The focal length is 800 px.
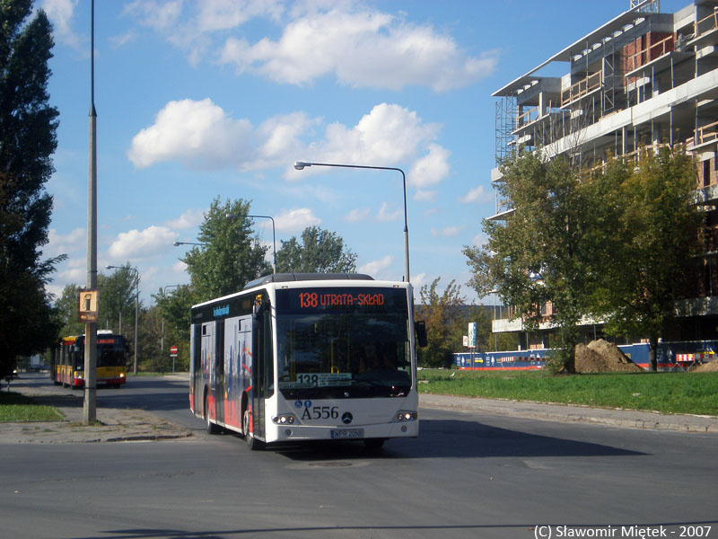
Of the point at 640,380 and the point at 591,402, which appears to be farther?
the point at 640,380

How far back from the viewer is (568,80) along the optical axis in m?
74.1

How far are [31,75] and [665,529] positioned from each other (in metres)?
37.4

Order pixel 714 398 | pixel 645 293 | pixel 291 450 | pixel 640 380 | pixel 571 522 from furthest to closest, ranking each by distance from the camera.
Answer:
pixel 645 293 → pixel 640 380 → pixel 714 398 → pixel 291 450 → pixel 571 522

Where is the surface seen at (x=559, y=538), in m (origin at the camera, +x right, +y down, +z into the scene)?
(1.79, 2.40, 7.12)

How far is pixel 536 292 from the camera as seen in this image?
40.8 m

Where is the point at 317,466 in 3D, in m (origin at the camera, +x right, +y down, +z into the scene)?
(-0.66, 3.11, 12.61)

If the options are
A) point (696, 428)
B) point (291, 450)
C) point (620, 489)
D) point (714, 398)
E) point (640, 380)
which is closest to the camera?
point (620, 489)

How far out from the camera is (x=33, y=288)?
28.7 meters

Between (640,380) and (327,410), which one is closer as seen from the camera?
(327,410)

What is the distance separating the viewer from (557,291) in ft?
132

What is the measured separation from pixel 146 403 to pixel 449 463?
69.4 feet

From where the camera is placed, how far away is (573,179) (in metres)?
40.8

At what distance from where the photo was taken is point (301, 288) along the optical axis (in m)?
13.4

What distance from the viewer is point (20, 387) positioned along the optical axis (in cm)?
5541

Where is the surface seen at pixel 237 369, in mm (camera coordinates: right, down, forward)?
(-2330, 1917, 15312)

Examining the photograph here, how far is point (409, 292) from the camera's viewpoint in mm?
13883

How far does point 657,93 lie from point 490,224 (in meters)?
25.6

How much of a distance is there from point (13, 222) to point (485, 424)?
1823 cm

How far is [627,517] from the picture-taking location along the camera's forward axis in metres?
7.95

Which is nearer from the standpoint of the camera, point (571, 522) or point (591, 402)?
point (571, 522)

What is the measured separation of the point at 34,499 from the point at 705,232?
5016cm

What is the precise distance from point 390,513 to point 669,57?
55322 millimetres
